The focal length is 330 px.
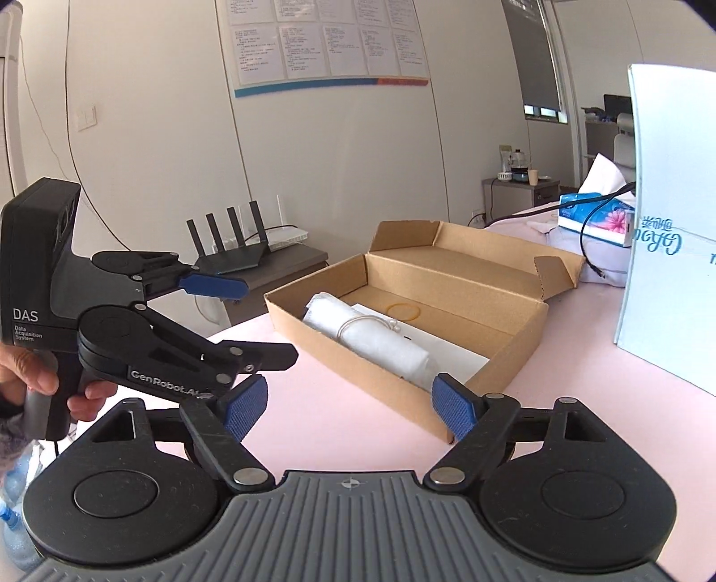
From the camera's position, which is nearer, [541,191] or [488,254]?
[488,254]

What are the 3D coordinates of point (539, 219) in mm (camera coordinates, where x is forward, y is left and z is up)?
(661, -441, 186)

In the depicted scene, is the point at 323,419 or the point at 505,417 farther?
the point at 323,419

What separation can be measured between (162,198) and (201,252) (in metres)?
0.284

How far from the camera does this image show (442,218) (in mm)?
2012

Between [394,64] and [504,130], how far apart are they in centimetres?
112.4

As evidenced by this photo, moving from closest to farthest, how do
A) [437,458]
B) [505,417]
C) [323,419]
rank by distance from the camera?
1. [505,417]
2. [437,458]
3. [323,419]

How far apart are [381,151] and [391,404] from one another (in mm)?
1634

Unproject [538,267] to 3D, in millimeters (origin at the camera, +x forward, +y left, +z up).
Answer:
(304, -197, 34)

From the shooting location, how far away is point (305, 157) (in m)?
1.434

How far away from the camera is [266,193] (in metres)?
1.395

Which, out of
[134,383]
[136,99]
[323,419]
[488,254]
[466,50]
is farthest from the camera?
[466,50]

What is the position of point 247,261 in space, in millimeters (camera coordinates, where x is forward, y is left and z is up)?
(1089, 337, 131)

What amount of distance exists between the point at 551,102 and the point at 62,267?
12.638 ft

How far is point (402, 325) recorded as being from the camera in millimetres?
362

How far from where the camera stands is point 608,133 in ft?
7.173

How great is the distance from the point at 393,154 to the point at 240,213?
89.5 centimetres

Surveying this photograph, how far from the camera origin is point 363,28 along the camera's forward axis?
1332mm

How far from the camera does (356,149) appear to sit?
155.9 centimetres

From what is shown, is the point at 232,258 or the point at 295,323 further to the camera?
the point at 232,258

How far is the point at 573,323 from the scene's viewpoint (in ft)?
1.046

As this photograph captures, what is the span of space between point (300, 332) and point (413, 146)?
1.714 metres

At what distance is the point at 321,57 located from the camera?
4.250ft
